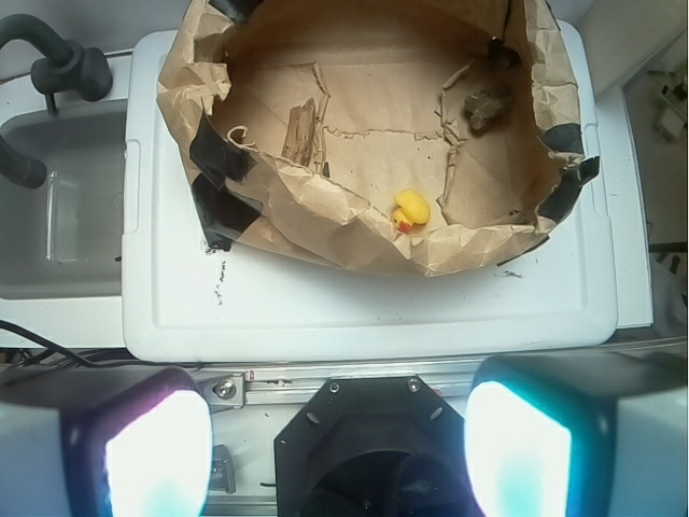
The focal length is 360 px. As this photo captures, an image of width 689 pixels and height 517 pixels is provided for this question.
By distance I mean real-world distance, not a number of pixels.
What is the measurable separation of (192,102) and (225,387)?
21.3 centimetres

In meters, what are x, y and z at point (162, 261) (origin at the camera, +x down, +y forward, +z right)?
(-0.002, 0.299, -0.141)

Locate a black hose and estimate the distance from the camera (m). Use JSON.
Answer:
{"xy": [50, 66], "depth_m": 0.274}

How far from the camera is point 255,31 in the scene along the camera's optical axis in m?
0.290

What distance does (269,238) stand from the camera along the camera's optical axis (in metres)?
0.244

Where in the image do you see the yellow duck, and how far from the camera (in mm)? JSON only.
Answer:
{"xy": [411, 208], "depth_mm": 286}

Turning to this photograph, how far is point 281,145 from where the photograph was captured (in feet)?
1.006

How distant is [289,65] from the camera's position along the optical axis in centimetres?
31.2

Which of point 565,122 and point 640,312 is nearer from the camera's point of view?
point 565,122

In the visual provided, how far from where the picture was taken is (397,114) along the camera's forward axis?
1.014 feet

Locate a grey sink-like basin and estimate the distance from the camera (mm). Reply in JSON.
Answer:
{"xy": [66, 204], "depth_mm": 309}

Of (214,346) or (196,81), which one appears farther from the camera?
(214,346)

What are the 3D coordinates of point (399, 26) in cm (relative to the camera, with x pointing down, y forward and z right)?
(-20.9, 30.2, 6.4)

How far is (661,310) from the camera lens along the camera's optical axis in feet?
0.933

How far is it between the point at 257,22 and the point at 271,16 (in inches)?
0.49

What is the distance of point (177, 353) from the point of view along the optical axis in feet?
0.958

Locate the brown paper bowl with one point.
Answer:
[323,220]

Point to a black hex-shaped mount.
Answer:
(371, 430)

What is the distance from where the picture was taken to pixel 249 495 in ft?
0.923

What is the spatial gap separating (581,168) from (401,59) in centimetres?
19.2

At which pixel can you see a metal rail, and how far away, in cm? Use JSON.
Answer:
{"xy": [355, 368], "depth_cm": 28.9}

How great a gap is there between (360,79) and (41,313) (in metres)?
0.355
